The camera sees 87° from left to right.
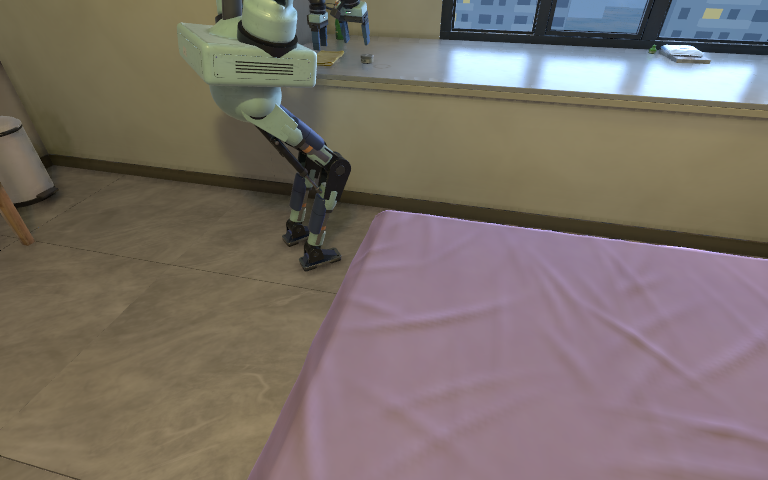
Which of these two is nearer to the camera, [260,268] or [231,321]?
[231,321]

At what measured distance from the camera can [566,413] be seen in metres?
0.569

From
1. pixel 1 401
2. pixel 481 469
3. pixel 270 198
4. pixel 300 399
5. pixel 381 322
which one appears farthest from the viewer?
pixel 270 198

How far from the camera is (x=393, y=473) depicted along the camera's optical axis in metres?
0.504

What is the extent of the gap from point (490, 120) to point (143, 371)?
149.5 cm

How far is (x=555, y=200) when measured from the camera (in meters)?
1.744

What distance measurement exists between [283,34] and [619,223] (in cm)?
152.2

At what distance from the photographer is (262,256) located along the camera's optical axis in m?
1.654

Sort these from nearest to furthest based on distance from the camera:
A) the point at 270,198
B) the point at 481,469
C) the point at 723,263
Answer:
the point at 481,469, the point at 723,263, the point at 270,198

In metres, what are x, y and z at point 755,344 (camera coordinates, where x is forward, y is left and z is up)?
(0.668, -0.615, -0.173)

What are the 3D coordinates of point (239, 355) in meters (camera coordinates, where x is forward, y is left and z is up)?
(1.255, 0.449, -0.359)

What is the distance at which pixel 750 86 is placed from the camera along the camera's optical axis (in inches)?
60.20

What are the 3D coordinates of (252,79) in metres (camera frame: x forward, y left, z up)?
(1.053, 0.343, 0.419)

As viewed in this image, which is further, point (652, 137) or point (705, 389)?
point (652, 137)

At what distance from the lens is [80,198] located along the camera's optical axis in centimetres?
202.3

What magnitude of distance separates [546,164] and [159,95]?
178.5 cm

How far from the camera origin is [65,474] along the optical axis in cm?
97.1

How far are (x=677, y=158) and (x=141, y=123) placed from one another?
239.7 centimetres

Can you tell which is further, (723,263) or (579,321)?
(723,263)

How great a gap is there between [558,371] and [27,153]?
94.92 inches

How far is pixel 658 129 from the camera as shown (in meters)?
1.490

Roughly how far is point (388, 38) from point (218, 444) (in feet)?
6.984

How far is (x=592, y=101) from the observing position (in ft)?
4.836
